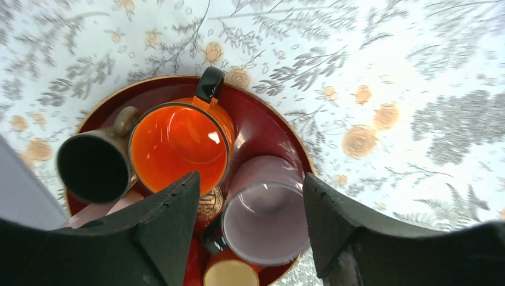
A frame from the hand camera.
**Depth estimate for the dark cup at (93, 169), please. Write numbers in words.**
Twenty-three centimetres.

**Left or right of the claw is the red tray at (262, 128)?**
Right.

**I want to know the distance between the gripper fingertips and the orange mug at (178, 146). Write numbers in words.**
Seventeen centimetres.

**In which lateral direction, left or right, does the small cream-coloured cup at (229, 274) sit relative to the gripper?**
Left.

**Tool tip moves 3 centimetres along its heading. Still short of the greyish-mauve mug at (265, 217) afterwards? (yes/no)**
Yes.

**Distance the end effector must still advance to draw level with the red tray at (262, 128)? Write numbers in words.**
Twelve centimetres.

